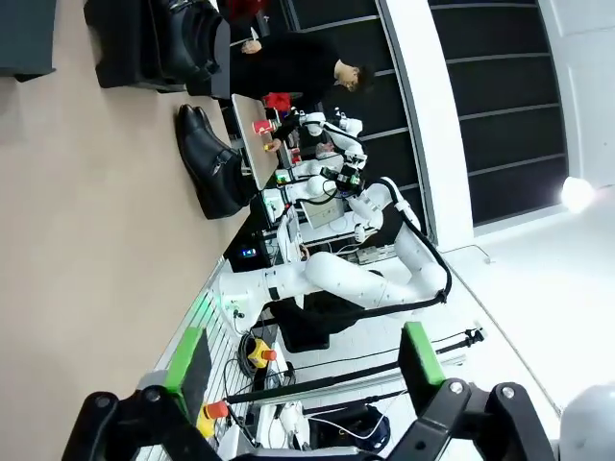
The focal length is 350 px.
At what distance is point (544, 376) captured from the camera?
2.195m

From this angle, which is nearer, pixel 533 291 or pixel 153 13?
pixel 153 13

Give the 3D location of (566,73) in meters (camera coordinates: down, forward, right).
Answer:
(-2.270, 3.505, 3.624)

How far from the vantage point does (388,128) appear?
14.936ft

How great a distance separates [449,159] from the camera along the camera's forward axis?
4420 millimetres

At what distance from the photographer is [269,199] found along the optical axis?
2.187m

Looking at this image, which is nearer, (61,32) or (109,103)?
(61,32)

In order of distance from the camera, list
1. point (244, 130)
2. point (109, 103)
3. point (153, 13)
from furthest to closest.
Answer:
point (244, 130) > point (109, 103) > point (153, 13)

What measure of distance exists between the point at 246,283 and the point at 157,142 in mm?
571

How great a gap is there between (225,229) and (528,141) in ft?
16.189

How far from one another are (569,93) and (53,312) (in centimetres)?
558.7

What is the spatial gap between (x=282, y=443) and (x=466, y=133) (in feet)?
14.607

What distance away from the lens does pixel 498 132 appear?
13.813 ft

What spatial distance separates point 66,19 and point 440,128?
15.131 ft

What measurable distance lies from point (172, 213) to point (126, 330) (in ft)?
0.893

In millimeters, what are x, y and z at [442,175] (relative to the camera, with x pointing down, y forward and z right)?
(-836, 4510, 1867)

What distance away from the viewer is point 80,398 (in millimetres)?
273

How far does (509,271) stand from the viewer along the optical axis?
371.0 centimetres

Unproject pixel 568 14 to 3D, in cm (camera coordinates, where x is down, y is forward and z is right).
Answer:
(-288.3, 290.1, 340.8)

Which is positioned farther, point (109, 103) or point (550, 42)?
point (550, 42)

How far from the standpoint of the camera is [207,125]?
2.590 ft

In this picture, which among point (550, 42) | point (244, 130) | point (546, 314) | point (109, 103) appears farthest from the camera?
point (550, 42)

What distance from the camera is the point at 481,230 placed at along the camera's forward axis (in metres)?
4.759
